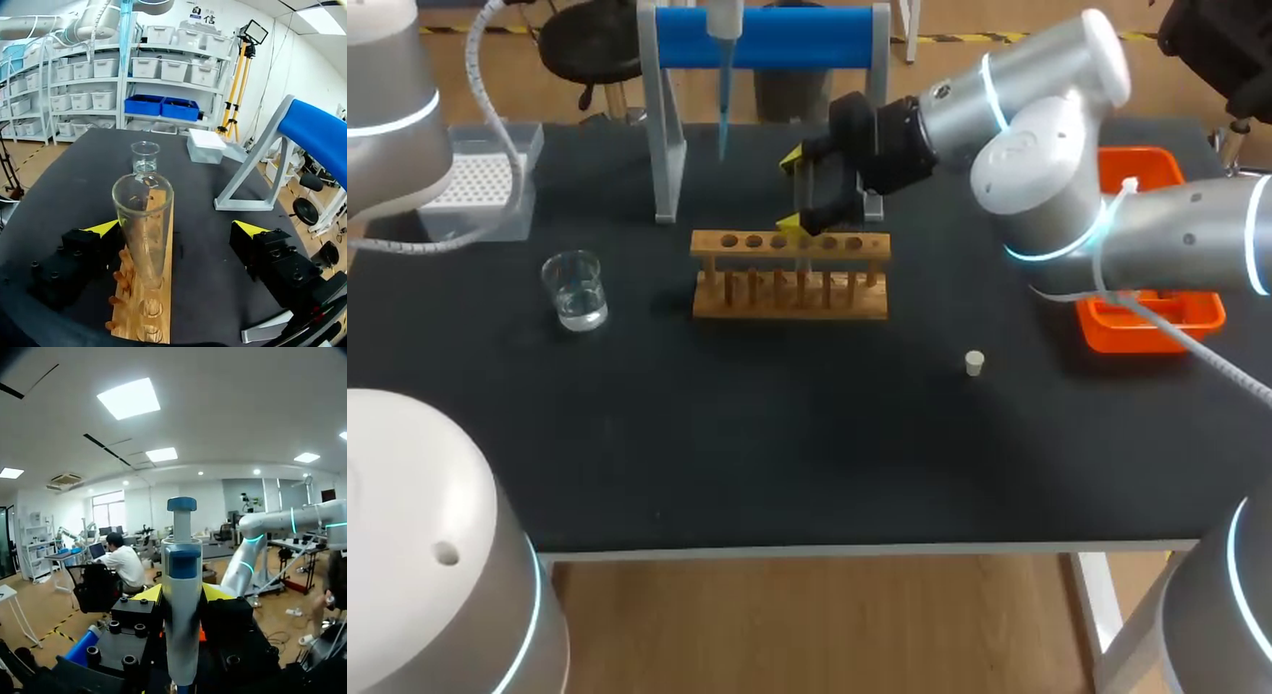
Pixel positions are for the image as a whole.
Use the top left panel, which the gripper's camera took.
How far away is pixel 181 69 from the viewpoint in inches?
50.73

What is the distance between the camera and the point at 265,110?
2.064 meters

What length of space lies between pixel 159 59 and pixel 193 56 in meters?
0.610

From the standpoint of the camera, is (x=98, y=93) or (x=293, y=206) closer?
(x=293, y=206)

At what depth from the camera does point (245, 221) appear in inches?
11.92

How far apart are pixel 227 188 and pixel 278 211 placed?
18.9 centimetres

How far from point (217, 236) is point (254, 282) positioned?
0.393 feet

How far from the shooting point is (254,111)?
2.074m

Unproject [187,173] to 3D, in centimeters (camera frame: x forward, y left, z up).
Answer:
(42.4, -3.7, 0.1)

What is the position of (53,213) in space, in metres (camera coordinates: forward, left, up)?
(0.239, 0.254, -0.086)

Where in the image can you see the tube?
[142, 223]

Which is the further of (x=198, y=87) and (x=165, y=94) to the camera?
(x=165, y=94)

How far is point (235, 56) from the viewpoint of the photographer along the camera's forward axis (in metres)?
1.223

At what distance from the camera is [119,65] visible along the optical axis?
133.4cm

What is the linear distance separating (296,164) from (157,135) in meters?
2.602

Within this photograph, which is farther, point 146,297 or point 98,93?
point 98,93

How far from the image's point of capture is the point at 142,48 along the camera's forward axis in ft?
4.456

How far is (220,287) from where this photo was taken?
183 millimetres
